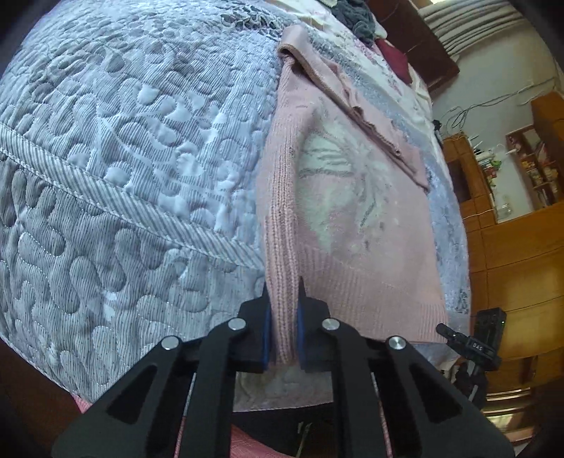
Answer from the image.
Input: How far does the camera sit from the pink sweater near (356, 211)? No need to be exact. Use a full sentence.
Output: From the viewpoint of this photo, the pink sweater near (356, 211) is 10 in away.
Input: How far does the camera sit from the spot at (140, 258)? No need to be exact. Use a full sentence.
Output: From the viewpoint of this photo, the spot at (140, 258) is 4 in away.
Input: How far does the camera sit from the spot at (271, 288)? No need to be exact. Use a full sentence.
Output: From the viewpoint of this photo, the spot at (271, 288) is 4 in away.
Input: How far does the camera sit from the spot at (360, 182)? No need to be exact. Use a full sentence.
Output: From the viewpoint of this photo, the spot at (360, 182) is 10 in away.
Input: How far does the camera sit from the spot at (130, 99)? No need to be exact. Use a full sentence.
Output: From the viewpoint of this photo, the spot at (130, 99) is 4 in away.
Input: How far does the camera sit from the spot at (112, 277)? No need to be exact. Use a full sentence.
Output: From the viewpoint of this photo, the spot at (112, 277) is 4 in away.
